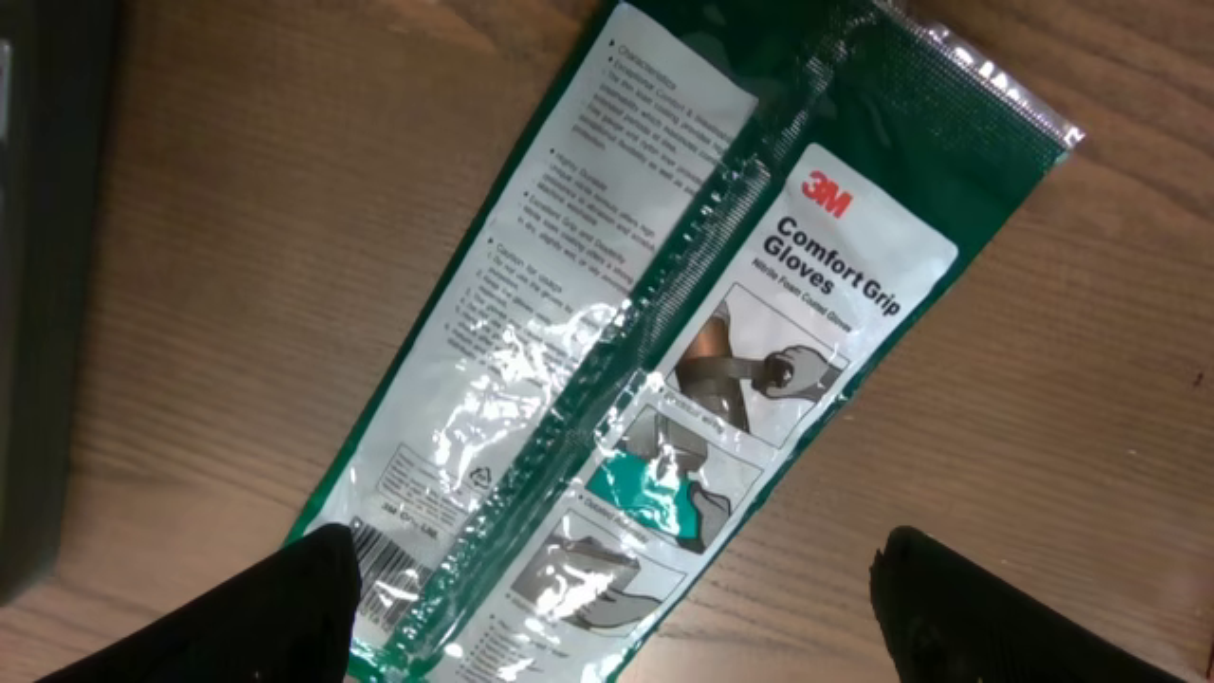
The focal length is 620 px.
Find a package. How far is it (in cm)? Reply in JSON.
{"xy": [782, 154], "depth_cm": 17.9}
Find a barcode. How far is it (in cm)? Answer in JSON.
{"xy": [393, 575], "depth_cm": 22.4}
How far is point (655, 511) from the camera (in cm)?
20.9
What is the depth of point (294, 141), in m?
0.196
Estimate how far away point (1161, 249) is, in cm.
19.4
